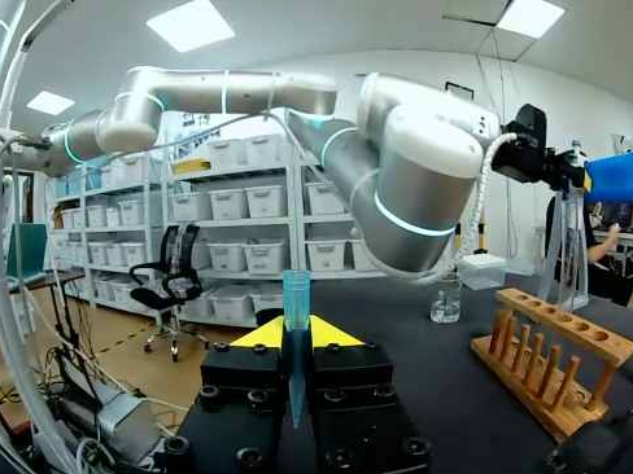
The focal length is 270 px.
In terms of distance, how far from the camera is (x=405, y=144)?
23.3 centimetres

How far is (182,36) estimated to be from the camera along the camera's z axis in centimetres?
169.9

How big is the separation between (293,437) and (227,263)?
1.979m

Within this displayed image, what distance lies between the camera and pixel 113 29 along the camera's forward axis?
4.303ft

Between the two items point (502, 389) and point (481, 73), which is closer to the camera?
point (502, 389)

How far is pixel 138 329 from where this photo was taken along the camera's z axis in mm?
2035

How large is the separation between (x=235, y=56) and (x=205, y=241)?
6.282 ft

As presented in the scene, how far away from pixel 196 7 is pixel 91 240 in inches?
117.03

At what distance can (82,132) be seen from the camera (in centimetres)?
40.2

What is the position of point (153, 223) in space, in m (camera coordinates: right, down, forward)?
(-1.526, -0.110, 2.250)

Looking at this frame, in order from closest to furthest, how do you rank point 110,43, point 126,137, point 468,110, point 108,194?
1. point 468,110
2. point 126,137
3. point 110,43
4. point 108,194

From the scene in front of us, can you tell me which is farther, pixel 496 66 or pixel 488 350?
pixel 496 66

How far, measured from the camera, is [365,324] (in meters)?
0.490

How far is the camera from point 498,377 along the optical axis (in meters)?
0.246

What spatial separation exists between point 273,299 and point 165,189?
1.351 m

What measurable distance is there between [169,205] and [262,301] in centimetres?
118.0

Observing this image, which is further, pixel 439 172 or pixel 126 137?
pixel 126 137

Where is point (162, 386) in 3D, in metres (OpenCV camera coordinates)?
(-0.895, 0.920, 1.271)

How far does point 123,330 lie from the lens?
196.3 centimetres

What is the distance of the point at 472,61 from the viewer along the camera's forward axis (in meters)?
2.162

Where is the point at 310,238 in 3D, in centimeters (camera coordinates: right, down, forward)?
(-4.8, 1.5, 225.1)

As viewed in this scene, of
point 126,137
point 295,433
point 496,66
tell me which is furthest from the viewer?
point 496,66

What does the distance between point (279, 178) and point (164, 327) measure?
5.535 feet
